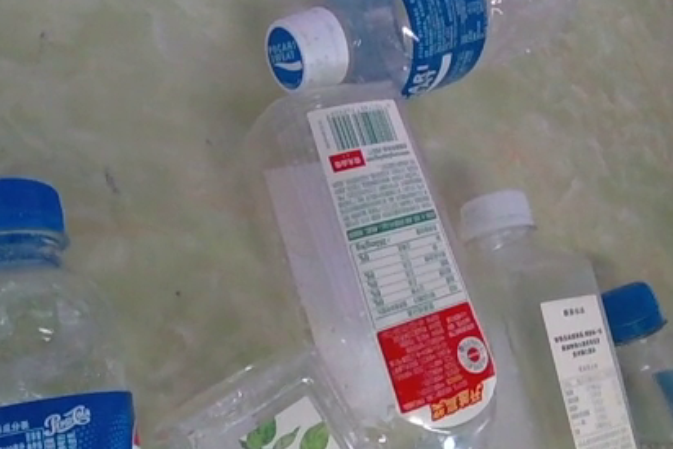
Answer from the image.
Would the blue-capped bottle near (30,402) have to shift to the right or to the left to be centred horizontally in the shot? right
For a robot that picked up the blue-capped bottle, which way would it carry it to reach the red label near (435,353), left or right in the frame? right
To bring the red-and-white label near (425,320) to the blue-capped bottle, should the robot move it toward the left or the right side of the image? left
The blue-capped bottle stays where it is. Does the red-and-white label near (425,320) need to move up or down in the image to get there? down
